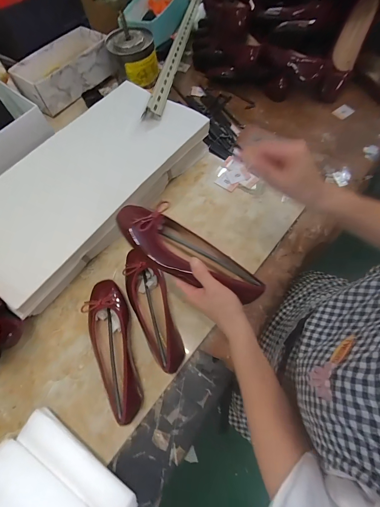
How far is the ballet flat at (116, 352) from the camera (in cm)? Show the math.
Opposite edges: (96, 283), (136, 416)
Actual size ~ 24.1 cm
Size in pixels = sqrt((136 - 96)**2 + (416 - 283)**2) = 139 px
Focal length ~ 260 px
Depth = focal length * actual size / size in pixels = 260 * 24.1 / 139 = 45.1 cm
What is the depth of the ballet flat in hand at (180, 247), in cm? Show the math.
Opposite edges: (119, 212), (253, 301)
Actual size ~ 24.0 cm
Size in pixels = sqrt((253 - 119)**2 + (301 - 212)**2) = 161 px
Depth = focal length * actual size / size in pixels = 260 * 24.0 / 161 = 38.8 cm
